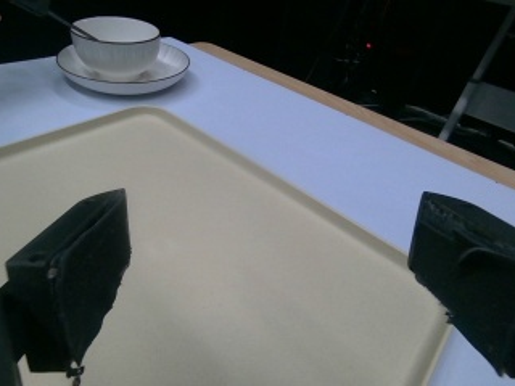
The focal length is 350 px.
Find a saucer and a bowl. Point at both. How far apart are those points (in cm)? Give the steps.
Saucer: at (168, 69), depth ≈ 50.9 cm
Bowl: at (119, 55), depth ≈ 43.0 cm
Difference in the image plane ≈ 4.6 cm
Depth difference = 50.9 - 43.0 = 7.9 cm
Distance = √(difference in the image plane² + depth difference²) = √(4.6² + 7.9²) = 9.1 cm
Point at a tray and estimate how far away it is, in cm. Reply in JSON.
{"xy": [269, 298], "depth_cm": 24.6}
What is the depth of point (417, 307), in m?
0.253
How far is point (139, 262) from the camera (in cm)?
25.7
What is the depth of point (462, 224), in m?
0.077
